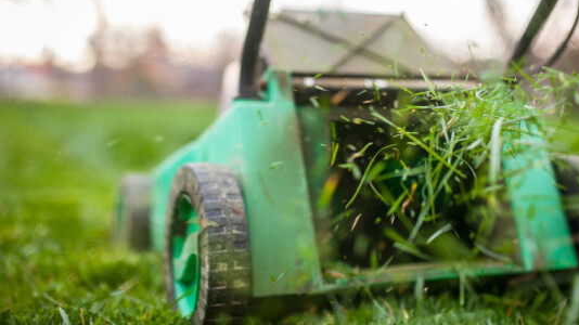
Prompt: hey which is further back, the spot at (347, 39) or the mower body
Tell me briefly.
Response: Farther: the spot at (347, 39)

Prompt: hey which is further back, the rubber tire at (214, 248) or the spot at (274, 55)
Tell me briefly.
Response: Farther: the spot at (274, 55)

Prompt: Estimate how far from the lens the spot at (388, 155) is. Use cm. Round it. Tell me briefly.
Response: Maybe 72 centimeters.

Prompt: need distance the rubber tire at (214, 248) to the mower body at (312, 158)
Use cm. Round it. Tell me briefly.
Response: ~16 centimeters

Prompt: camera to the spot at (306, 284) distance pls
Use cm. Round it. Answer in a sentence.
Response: I'd say 76 centimeters.

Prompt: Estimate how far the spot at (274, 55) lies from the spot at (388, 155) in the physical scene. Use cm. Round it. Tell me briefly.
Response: Just about 30 centimeters.

